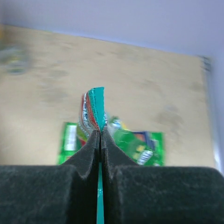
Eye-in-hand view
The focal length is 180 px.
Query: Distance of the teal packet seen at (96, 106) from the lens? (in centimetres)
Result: 14.3 cm.
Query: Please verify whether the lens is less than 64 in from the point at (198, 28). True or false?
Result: True.
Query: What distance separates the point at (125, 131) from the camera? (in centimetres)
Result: 44.7 cm.
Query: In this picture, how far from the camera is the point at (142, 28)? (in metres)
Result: 0.677 m.
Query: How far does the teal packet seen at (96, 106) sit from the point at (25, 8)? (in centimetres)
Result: 68.6 cm.
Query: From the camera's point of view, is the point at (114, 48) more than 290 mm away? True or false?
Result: True.
